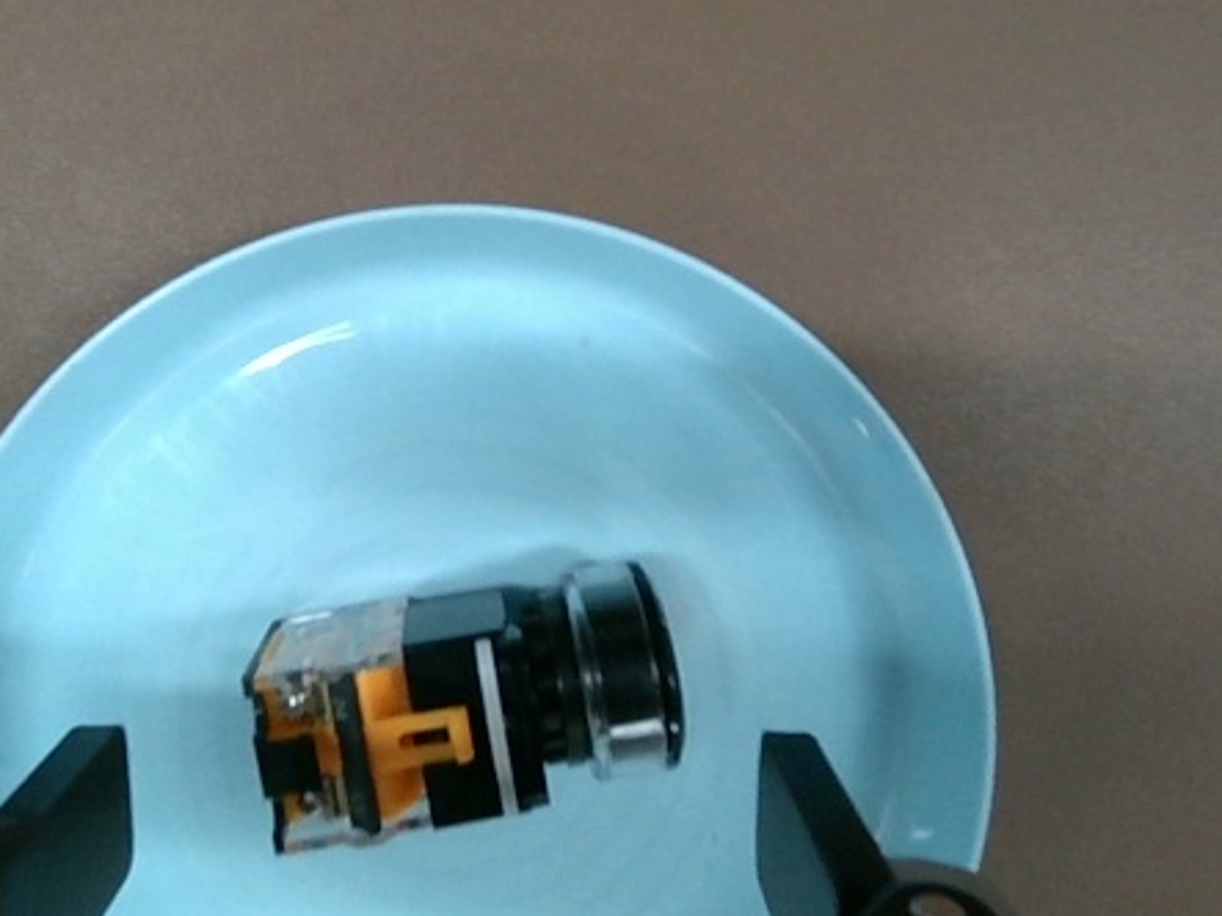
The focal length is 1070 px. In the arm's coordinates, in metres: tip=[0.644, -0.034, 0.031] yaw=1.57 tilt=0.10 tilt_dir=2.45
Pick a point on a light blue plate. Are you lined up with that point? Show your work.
Light blue plate: at (401, 401)
Going straight down, the gripper lands at: (443, 790)
Error right in the picture ≈ -0.006 m
Error up in the picture ≈ 0.060 m
Picture right, in the arm's axes = (cos(yaw), sin(yaw)) = (cos(1.57), sin(1.57)) = (0.001, 1.000)
Picture up, in the arm's axes = (-sin(yaw), cos(yaw)) = (-1.000, 0.001)
Move = error right · picture right + error up · picture up = -0.006 · (0.001, 1.000) + 0.060 · (-1.000, 0.001) = (-0.060, -0.006) m
Goal = tip + move = (0.644, -0.034) + (-0.060, -0.006) = (0.584, -0.040) m
Distance to move = √((-0.060)² + (-0.006)²) = 0.060 m
Lined up (within 0.02 m)? 0.060 ≥ 0.02, so no
